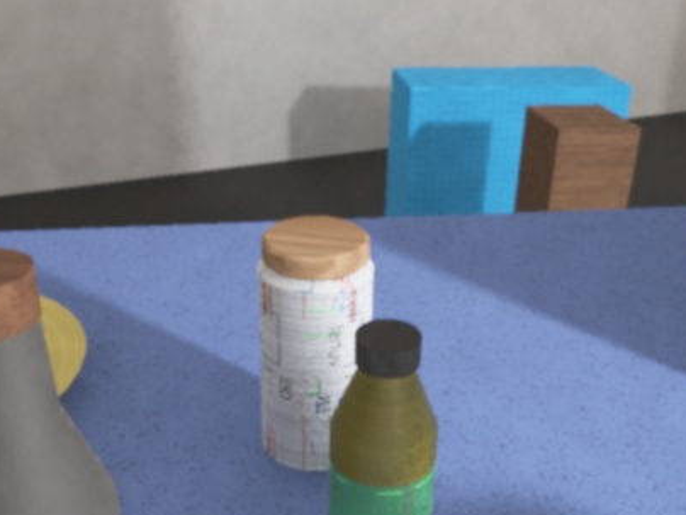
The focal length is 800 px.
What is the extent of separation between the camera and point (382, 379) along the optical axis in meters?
0.34

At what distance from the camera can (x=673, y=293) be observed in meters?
0.74

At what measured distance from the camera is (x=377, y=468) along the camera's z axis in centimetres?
35.0

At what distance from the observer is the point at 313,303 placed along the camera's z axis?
44.6 cm

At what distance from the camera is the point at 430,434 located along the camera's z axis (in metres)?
0.36

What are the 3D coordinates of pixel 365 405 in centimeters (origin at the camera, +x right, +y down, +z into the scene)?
(1.0, 6.5, 34.9)

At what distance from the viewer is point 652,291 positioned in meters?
0.74

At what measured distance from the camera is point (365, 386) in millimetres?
349

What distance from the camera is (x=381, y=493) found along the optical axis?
0.36 meters

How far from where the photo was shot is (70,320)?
62.5cm
